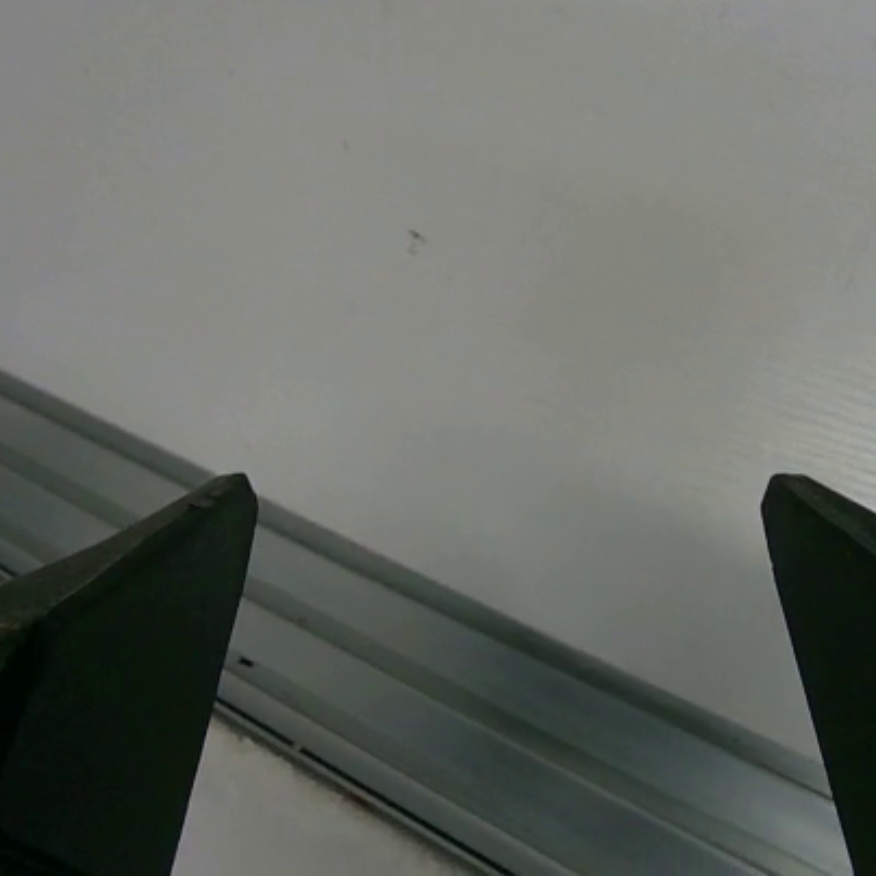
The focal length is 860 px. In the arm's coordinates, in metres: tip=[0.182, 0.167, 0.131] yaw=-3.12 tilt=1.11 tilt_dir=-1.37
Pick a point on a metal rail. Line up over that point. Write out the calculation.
Metal rail: at (464, 703)
Going straight down, the gripper lands at: (658, 526)
Error right in the image ≈ -0.069 m
Error up in the image ≈ -0.058 m
Image right, in the arm's axes = (cos(yaw), sin(yaw)) = (cos(-3.12), sin(-3.12)) = (-1.000, -0.022)
Image up, in the arm's axes = (-sin(yaw), cos(yaw)) = (0.022, -1.000)
Move = error right × image right + error up × image up = -0.069 × (-1.000, -0.022) + (-0.058) × (0.022, -1.000) = (0.068, 0.060) m
New position = tip + move = (0.182, 0.167) + (0.068, 0.060) = (0.250, 0.227) m
Distance to move = √(0.068² + 0.060²) = 0.091 m
Lined up before moving (within 0.02 m)? 0.091 ≥ 0.02, so no
